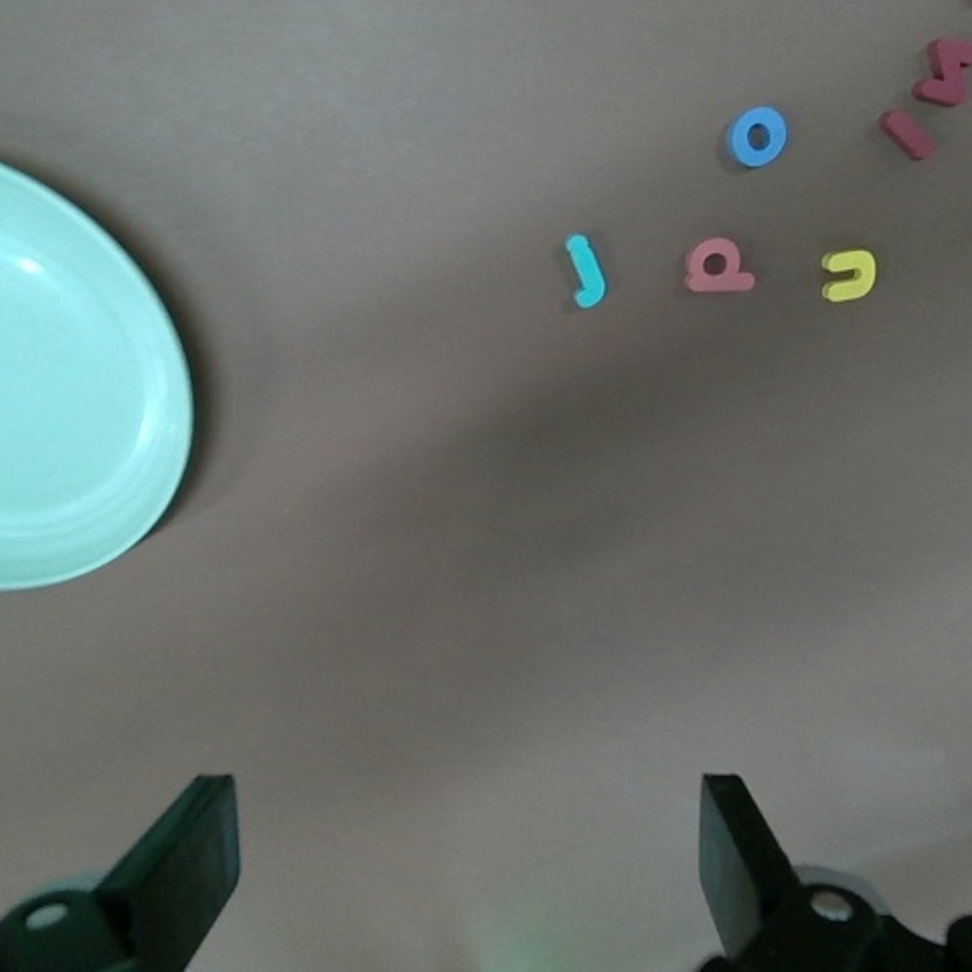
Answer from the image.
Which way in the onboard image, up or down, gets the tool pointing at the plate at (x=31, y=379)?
up

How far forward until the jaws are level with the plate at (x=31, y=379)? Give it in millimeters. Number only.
201

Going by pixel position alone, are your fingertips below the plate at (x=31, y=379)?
yes

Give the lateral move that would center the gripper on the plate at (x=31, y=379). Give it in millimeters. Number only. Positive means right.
-214

